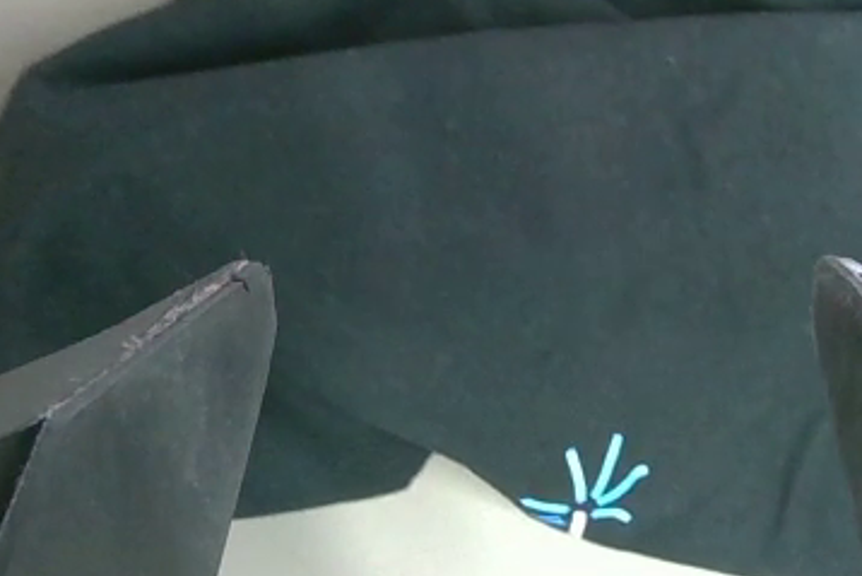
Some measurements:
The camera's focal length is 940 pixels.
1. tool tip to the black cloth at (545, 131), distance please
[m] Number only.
0.104
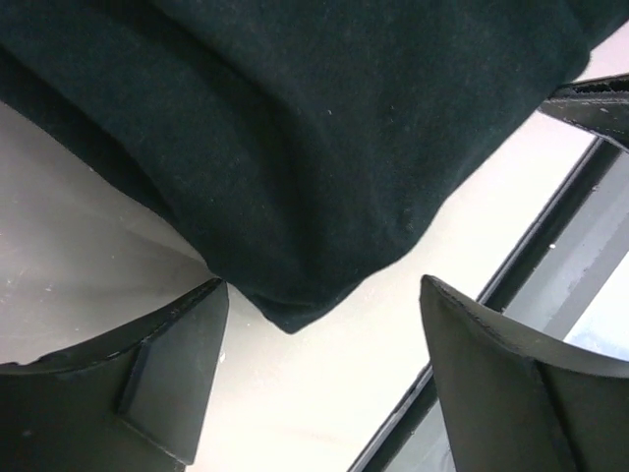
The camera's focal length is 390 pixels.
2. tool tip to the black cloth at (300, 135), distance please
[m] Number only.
0.073
